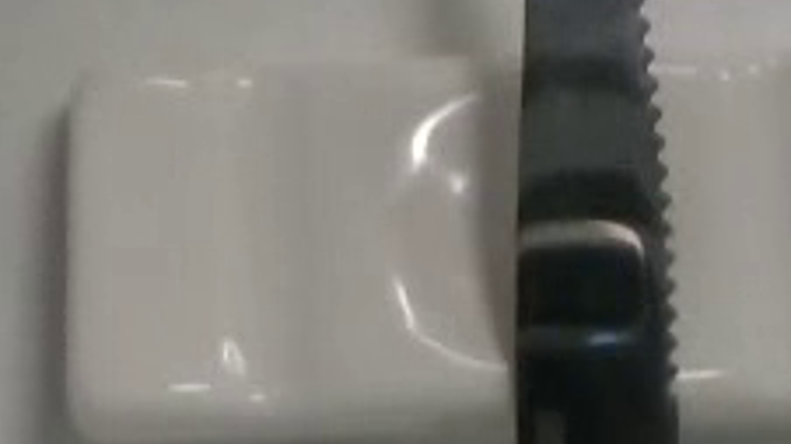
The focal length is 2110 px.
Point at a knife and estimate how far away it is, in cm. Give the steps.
Pixel: (596, 319)
Edges: (516, 424), (677, 424)
Apparent size = 677 - 516 = 161 px
True size ≈ 1.8 cm
Depth = focal length · true size / apparent size = 2110 · 1.8 / 161 = 23.6 cm
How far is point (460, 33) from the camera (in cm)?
25.3
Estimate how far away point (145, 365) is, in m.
0.23
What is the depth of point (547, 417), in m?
0.23
